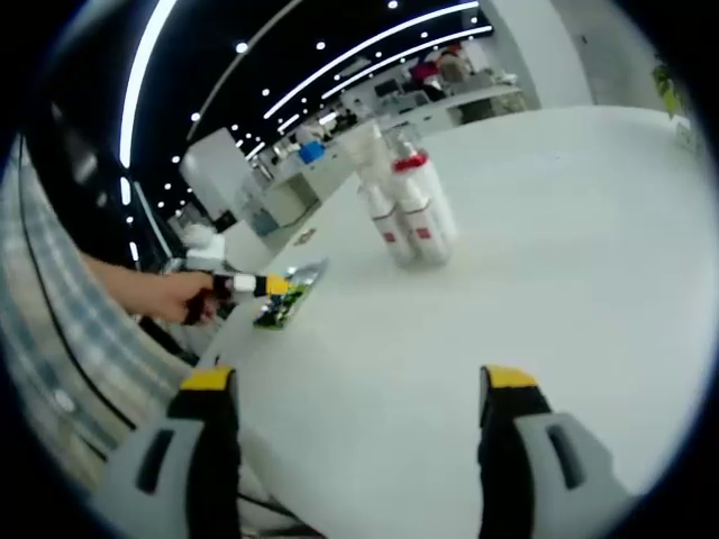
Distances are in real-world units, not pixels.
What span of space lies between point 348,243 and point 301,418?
0.325 m

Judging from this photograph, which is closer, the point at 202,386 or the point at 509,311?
the point at 202,386

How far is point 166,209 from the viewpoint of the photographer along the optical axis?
3.809 meters

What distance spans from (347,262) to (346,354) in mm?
186

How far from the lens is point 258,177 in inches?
147.87

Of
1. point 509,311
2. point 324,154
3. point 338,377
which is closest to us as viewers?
point 509,311

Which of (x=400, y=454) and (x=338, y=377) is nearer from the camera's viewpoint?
(x=400, y=454)

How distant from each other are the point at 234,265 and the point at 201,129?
3550mm

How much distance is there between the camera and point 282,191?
11.164 feet

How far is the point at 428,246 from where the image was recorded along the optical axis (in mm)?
262

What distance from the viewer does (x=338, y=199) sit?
0.738 m

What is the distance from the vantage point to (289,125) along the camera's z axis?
15.686 ft

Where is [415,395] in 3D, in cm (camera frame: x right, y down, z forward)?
(4.7, 10.9, 17.2)

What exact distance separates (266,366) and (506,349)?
0.296m

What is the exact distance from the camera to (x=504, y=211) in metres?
0.283

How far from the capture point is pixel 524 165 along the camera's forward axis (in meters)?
0.342

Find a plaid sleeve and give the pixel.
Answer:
(45,337)

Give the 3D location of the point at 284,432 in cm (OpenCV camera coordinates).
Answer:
(-7.9, 17.7, 19.5)
